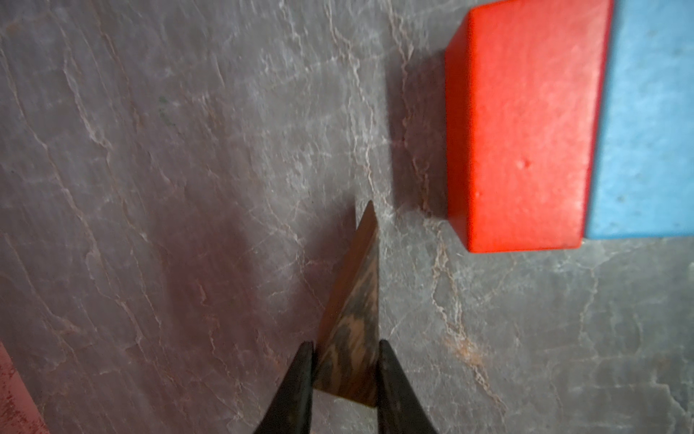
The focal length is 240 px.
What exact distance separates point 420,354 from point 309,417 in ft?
0.203

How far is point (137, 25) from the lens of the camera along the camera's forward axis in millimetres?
104

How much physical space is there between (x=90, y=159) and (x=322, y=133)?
0.423ft

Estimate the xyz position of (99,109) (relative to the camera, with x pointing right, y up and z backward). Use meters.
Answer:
(-0.120, 0.049, -0.119)

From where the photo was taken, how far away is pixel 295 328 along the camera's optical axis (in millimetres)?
132

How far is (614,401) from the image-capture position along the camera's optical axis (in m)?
0.107

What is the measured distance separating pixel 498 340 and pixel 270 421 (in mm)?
101

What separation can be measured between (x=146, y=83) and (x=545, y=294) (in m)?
0.194

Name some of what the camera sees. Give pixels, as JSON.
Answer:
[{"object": "brown wedge", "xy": [356, 300]}]

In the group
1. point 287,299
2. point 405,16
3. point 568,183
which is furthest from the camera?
point 287,299

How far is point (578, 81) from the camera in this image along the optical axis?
2.24 inches

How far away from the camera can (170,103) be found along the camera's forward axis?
4.36 inches

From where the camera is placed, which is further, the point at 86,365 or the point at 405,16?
the point at 86,365

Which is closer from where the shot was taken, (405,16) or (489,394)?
(405,16)

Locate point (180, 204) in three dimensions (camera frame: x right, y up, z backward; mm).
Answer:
(-84, 5, -125)

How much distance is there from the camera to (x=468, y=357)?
0.115 m

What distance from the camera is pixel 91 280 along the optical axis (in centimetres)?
15.5

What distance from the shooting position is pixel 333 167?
10.4 cm
